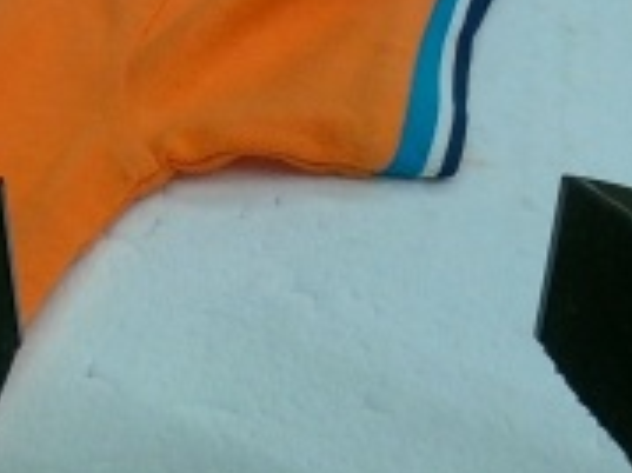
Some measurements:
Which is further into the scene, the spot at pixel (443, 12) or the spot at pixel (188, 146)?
the spot at pixel (443, 12)
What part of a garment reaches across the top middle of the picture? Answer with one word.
sleeve
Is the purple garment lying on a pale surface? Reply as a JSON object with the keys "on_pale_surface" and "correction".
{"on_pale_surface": true, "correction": "The garment is orange, not purple."}
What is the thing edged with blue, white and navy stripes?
a short shirt sleeve
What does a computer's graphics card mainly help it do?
draw images on the screen
